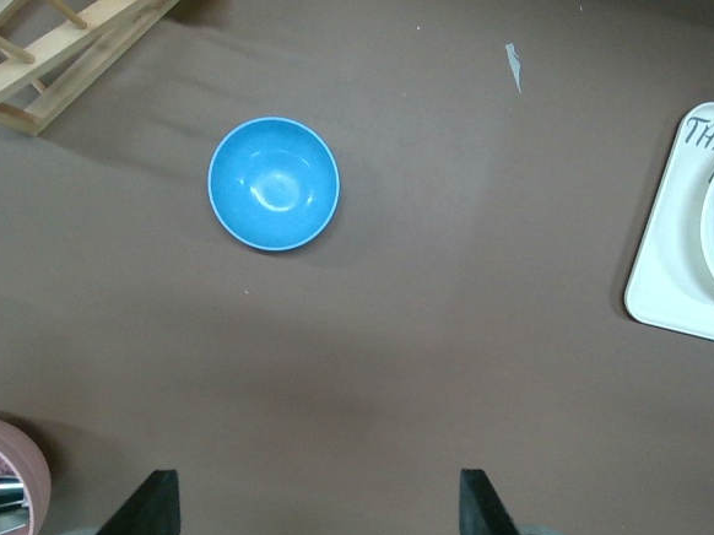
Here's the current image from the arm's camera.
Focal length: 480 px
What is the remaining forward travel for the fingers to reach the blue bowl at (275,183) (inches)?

14.7

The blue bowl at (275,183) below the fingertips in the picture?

no

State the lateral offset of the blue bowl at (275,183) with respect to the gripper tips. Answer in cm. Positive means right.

-7.4

